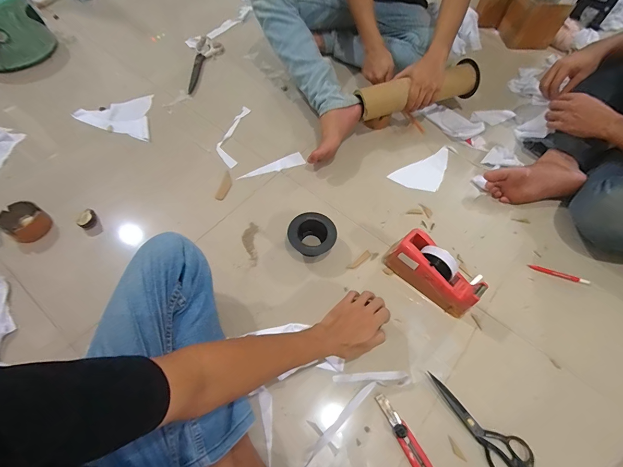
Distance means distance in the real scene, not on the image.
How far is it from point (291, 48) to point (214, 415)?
930mm

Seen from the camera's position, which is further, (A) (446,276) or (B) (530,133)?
(B) (530,133)

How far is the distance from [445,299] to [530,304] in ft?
0.68

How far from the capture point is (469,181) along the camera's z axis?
893mm

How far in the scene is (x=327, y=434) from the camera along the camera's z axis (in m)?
0.57

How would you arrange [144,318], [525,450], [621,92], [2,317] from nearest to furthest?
[144,318]
[525,450]
[2,317]
[621,92]

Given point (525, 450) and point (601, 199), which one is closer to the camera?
point (525, 450)

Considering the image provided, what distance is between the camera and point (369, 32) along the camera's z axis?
0.96 metres

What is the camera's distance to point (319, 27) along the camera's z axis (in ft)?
3.62

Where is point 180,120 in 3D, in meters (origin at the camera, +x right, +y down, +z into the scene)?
(-0.416, -0.360, 1.023)

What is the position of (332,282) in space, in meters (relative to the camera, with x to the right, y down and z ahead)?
(0.047, 0.110, 0.719)

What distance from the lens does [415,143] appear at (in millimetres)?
957

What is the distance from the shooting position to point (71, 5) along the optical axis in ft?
4.42

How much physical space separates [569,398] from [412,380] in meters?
0.31

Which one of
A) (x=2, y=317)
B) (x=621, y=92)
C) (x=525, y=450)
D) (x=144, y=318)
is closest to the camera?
(x=144, y=318)

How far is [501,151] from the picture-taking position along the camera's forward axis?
960mm

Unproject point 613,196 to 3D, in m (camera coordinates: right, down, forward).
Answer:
(0.653, -0.081, 0.698)

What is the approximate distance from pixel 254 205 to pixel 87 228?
39.2 cm

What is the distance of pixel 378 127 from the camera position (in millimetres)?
983

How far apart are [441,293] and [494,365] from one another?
169 millimetres

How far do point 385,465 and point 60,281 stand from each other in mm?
753

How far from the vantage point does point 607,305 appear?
0.72 m

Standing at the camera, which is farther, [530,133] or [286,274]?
[530,133]
